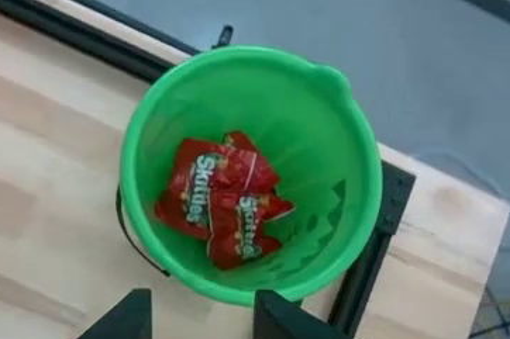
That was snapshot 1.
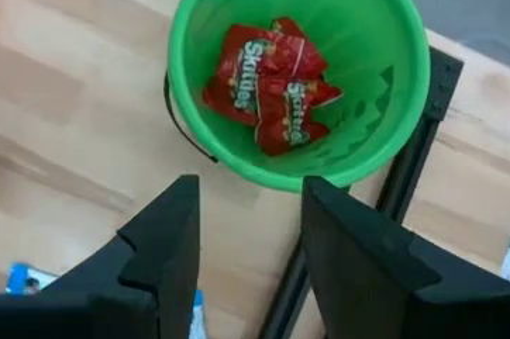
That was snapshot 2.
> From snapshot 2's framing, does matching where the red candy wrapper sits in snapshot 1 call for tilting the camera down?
no
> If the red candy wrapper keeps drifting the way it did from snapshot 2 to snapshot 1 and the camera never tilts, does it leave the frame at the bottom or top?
bottom
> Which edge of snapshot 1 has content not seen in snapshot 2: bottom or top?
top
